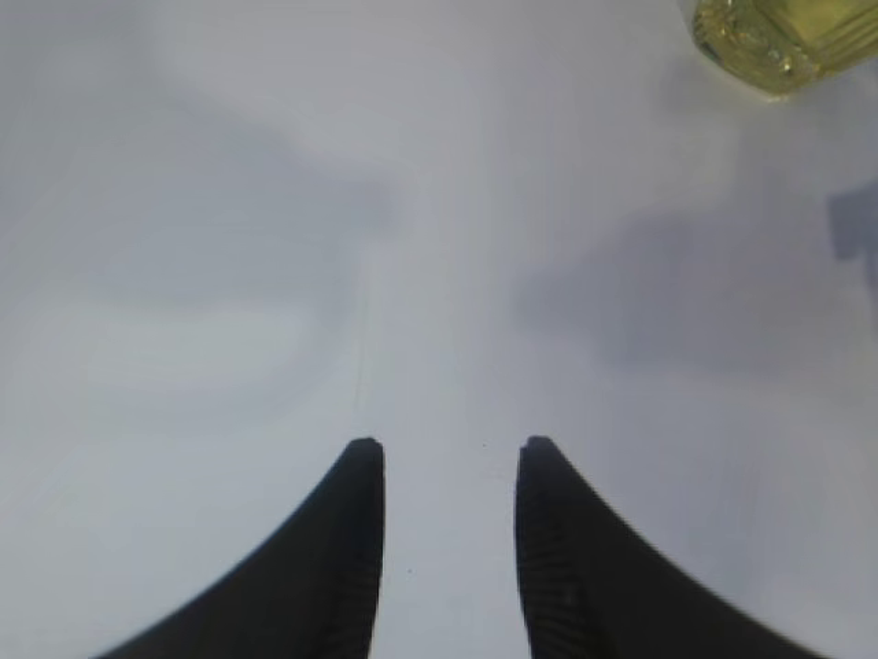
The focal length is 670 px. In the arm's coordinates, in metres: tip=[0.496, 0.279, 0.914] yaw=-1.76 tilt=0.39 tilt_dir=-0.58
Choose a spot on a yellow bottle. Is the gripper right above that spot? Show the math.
Yellow bottle: at (778, 44)
Spot straight below the gripper: (388, 381)
Gap right in the image ≈ 0.153 m
Gap up in the image ≈ 0.136 m
Image right, in the arm's axes = (cos(yaw), sin(yaw)) = (cos(-1.76), sin(-1.76)) = (-0.188, -0.982)
Image up, in the arm's axes = (-sin(yaw), cos(yaw)) = (0.982, -0.188)
Move = gap right * image right + gap up * image up = 0.153 * (-0.188, -0.982) + 0.136 * (0.982, -0.188) = (0.105, -0.176) m
Goal = tip + move = (0.496, 0.279) + (0.105, -0.176) = (0.601, 0.103) m
Length of the move = sqrt(0.105^2 + (-0.176)^2) = 0.205 m
Lined up (within 0.02 m)? 0.205 >= 0.02, so no
